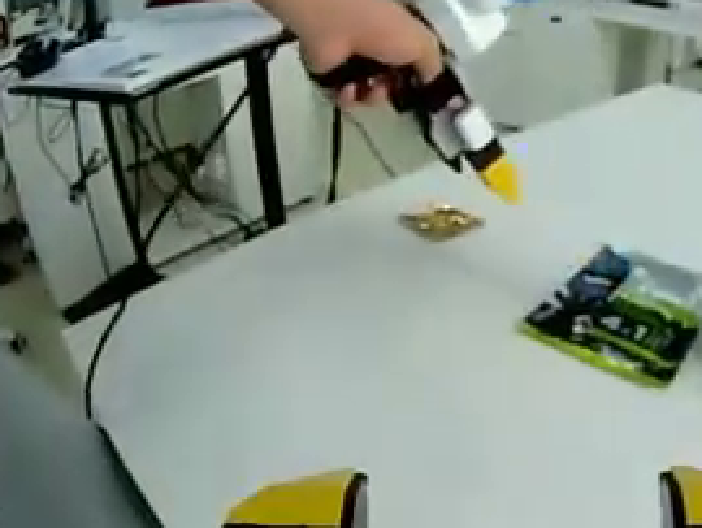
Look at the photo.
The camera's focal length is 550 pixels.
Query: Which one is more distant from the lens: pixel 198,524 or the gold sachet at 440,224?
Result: the gold sachet at 440,224
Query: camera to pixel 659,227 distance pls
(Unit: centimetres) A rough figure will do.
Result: 48 centimetres
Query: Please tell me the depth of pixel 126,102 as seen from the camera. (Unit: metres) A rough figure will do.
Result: 0.42 metres
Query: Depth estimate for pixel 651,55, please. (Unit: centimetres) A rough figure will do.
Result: 281 centimetres
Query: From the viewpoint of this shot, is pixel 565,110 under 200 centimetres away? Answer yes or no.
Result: no
